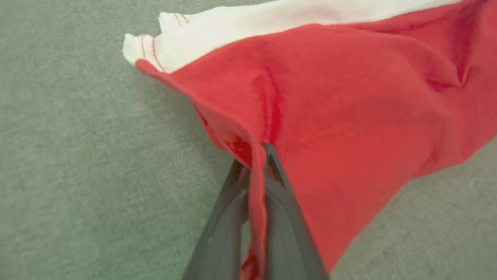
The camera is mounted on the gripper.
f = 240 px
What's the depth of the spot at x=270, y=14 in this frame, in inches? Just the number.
5.7

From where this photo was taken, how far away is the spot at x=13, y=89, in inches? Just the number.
5.1

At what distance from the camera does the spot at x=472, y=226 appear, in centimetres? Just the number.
14.8

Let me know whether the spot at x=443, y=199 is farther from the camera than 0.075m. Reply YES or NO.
YES

